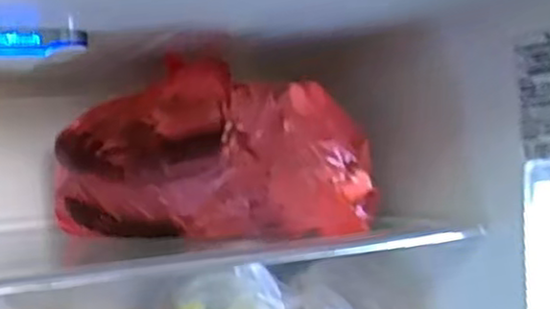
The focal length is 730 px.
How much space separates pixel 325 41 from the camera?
0.659 metres

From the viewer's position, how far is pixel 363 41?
0.646 metres

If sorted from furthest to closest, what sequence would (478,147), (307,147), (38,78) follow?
(38,78), (478,147), (307,147)

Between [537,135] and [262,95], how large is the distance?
193 mm

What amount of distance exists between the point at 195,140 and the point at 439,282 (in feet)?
0.774

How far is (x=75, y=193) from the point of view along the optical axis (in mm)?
624

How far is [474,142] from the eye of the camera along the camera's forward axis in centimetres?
59.1

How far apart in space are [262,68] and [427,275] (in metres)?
0.244

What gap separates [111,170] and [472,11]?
0.299 metres

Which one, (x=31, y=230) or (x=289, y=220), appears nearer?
(x=289, y=220)

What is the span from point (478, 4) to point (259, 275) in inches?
10.16

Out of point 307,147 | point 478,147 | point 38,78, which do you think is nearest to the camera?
point 307,147

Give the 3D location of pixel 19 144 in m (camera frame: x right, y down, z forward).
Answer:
(-0.266, -0.012, 0.731)

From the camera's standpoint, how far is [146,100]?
611 mm

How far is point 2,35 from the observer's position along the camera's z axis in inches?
19.83

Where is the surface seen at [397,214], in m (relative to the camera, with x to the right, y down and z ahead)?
(0.103, 0.052, 0.651)

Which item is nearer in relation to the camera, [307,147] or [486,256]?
[307,147]

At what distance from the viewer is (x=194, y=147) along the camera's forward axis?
552 millimetres

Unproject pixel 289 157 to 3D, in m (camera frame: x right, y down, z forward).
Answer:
(0.009, 0.003, 0.521)

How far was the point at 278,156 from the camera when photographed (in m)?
0.522

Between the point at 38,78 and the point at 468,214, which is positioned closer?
the point at 468,214

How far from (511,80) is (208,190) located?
23.1 cm

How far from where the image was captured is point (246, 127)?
53.9 centimetres
